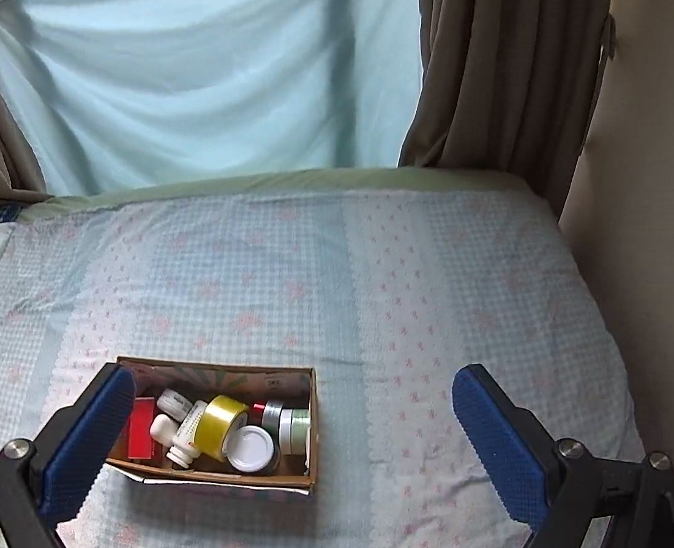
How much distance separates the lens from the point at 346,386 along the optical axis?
0.585 metres

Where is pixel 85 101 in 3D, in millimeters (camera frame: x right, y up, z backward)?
(-750, 526, -860)

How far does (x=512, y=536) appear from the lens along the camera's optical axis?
0.406 m

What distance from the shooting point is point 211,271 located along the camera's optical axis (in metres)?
0.724

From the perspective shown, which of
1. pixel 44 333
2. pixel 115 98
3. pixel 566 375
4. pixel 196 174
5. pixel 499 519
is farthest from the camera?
pixel 196 174

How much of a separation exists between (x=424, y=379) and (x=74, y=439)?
1.885ft

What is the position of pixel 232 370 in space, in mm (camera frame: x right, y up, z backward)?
(-145, -138, -506)

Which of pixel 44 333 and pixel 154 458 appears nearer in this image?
pixel 154 458

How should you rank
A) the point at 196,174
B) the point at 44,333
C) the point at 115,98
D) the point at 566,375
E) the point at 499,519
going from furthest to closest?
the point at 196,174
the point at 115,98
the point at 44,333
the point at 566,375
the point at 499,519

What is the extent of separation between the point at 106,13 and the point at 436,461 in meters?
1.239

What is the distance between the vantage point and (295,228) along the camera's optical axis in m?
0.788

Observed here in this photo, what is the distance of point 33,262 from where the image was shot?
29.20 inches

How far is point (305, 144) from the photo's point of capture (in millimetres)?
1083

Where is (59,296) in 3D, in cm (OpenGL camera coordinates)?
(-62.4, -5.7, -68.0)

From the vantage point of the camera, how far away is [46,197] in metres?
0.934

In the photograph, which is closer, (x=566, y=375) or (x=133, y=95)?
(x=566, y=375)

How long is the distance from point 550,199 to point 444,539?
2.944ft

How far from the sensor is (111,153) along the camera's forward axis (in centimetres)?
102.1

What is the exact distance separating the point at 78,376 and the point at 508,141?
113.4 cm

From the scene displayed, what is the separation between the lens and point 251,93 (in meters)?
0.935

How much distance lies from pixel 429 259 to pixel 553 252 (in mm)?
302

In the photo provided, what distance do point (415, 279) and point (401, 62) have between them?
617mm

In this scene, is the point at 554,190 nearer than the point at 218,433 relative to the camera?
No
